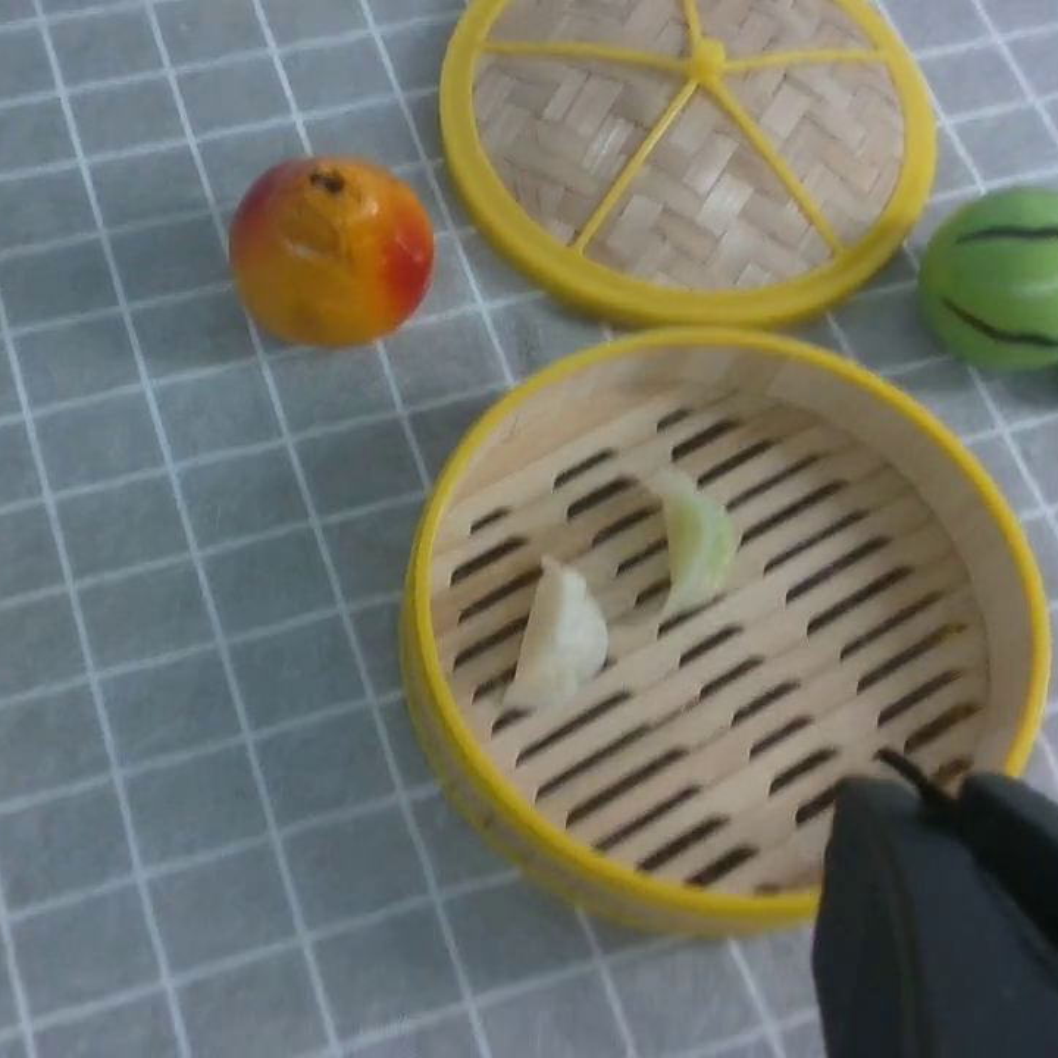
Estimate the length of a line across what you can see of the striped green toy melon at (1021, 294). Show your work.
True size ≈ 7.3 cm
Edges: (1021, 188), (1021, 369)
Apparent size = 369 − 188 = 181 px
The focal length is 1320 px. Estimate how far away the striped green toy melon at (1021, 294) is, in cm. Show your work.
Distance = focal length × true size ÷ apparent size = 1320 × 7.3 ÷ 181 = 53.2 cm
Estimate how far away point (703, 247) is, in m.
0.57
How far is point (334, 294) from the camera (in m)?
0.52
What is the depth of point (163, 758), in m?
0.49
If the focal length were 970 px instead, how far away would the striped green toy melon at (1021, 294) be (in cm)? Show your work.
Distance = focal length × true size ÷ apparent size = 970 × 7.3 ÷ 181 = 39.1 cm
